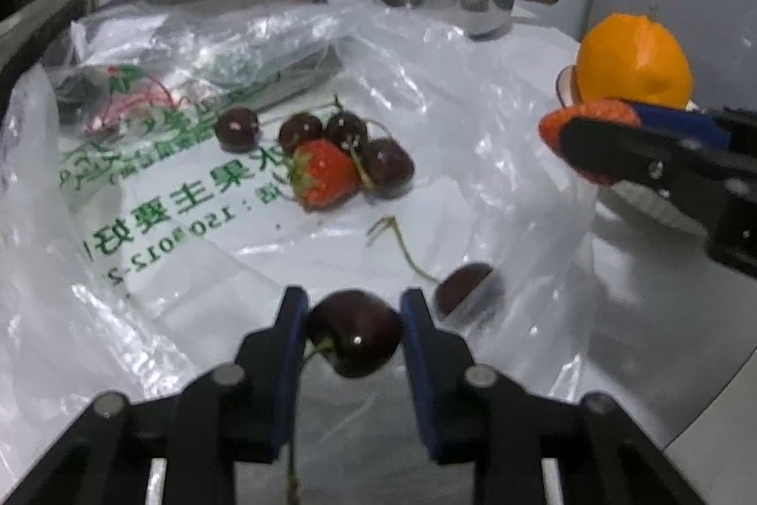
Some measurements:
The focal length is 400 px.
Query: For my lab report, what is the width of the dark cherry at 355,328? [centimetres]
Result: 2.3
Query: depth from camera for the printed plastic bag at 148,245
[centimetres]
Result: 18.8
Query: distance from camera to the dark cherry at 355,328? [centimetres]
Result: 10.4
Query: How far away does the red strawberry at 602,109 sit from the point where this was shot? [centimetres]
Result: 12.1
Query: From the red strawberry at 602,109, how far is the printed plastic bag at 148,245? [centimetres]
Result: 21.3
